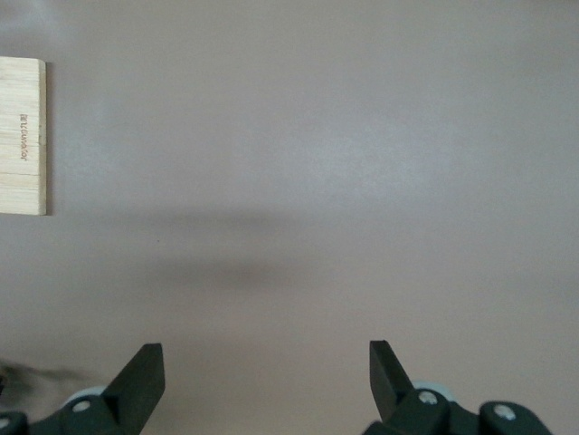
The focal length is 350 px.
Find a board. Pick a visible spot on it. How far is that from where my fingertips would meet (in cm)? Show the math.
Where the fingertips would meet: at (268, 346), depth: about 16.4 cm
Board: at (23, 76), depth: about 53.0 cm
Ahead = object depth - fingertip depth = 53.0 - 16.4 = 36.6 cm
Right of the fingertips: about -39.9 cm
Down from the fingertips: about -27.7 cm
Straight-line distance = sqrt(ahead^2 + right^2 + down^2) = sqrt(36.6^2 + (-39.9)^2 + (-27.7)^2) = 60.8 cm
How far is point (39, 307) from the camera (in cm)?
58.1
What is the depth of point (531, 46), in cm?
51.1
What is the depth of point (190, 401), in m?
0.585
